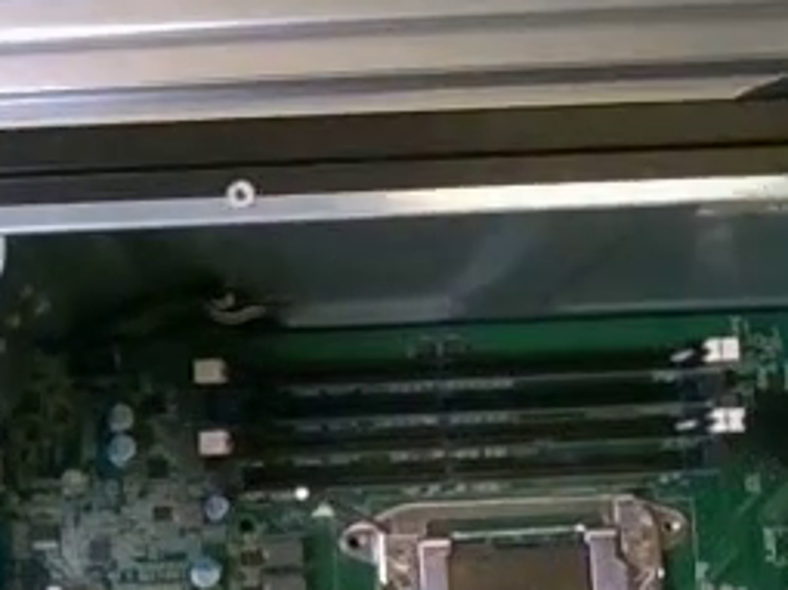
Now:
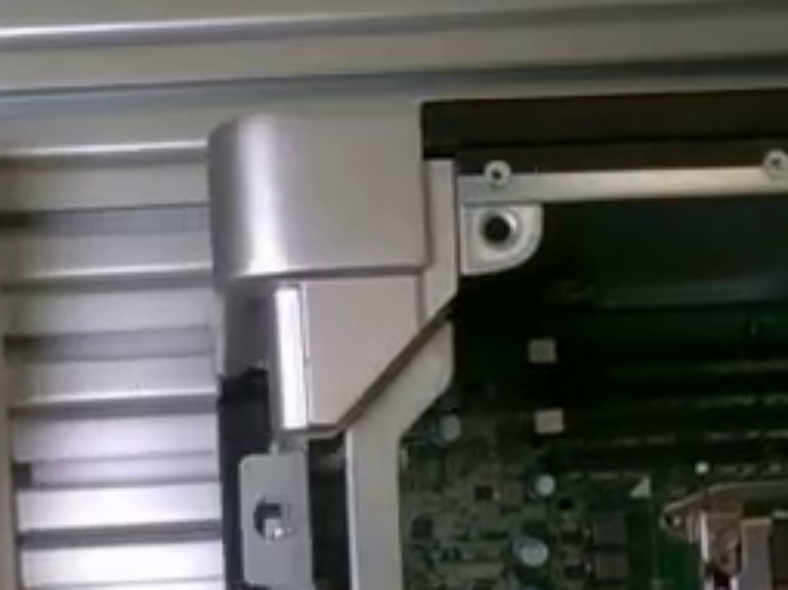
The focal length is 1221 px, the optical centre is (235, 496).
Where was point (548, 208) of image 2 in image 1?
[10, 240]
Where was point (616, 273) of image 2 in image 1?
[275, 293]
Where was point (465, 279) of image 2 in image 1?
out of view
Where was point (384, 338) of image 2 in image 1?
out of view
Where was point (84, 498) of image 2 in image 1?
out of view
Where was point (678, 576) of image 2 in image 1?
out of view
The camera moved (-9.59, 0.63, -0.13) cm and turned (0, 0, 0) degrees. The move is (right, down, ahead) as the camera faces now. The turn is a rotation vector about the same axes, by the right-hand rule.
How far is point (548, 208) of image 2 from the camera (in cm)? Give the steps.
In image 1: (10, 240)
Lens distortion: small
With the camera's turn undone = (10, 240) rotated by (0, 0, 0) degrees = (10, 240)
Disparity in x = 10 - 548 = -538 px
Pixels from centre = 10 - 235 = -225 px
Depth = (focal length * move right - pixels from centre * move ahead) / disparity = (1221 * (-9.59) - (-225) * (-0.13)) / (-538) = (-11709.39 - 29.25) / (-538) = -11738.64 / (-538) = 21.8 cm
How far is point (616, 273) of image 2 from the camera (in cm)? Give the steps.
In image 1: (275, 293)
Lens distortion: small
With the camera's turn undone = (275, 293) rotated by (0, 0, 0) degrees = (275, 293)
Disparity in x = 275 - 616 = -341 px
Pixels from centre = 275 - 235 = 40 px
Depth = (focal length * move right - pixels from centre * move ahead) / disparity = (1221 * (-9.59) - 40 * (-0.13)) / (-341) = (-11709.39 - (-5.2)) / (-341) = -11704.19 / (-341) = 34.3 cm
